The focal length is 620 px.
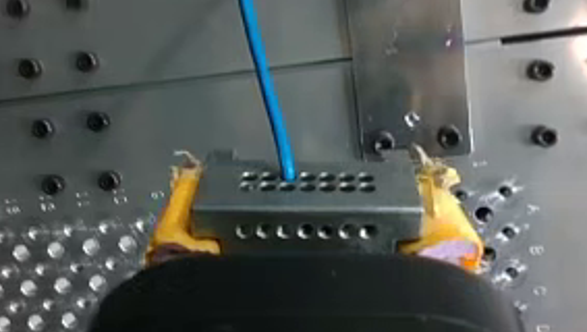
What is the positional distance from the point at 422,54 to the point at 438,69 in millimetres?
11

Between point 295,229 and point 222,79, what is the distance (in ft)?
0.695

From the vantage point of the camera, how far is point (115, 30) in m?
0.315

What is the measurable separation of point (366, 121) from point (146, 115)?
0.110 meters

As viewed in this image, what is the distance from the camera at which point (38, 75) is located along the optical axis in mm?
321

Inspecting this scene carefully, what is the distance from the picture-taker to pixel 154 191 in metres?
0.321

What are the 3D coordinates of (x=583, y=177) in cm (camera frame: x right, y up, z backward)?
(14.1, -0.6, -30.1)

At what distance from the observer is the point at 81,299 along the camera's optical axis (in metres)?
0.337

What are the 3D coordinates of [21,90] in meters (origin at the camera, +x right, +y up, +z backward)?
(-0.139, 0.039, -0.324)

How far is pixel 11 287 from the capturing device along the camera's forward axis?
0.342m

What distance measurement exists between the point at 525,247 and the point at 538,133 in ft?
0.194

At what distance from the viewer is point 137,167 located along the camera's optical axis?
0.320m

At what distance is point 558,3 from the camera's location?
0.947ft

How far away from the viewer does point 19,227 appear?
33.6cm

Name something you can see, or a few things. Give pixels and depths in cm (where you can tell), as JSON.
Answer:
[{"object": "plain rectangular plate", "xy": [405, 42], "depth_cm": 30.1}, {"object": "connector", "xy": [301, 208]}]
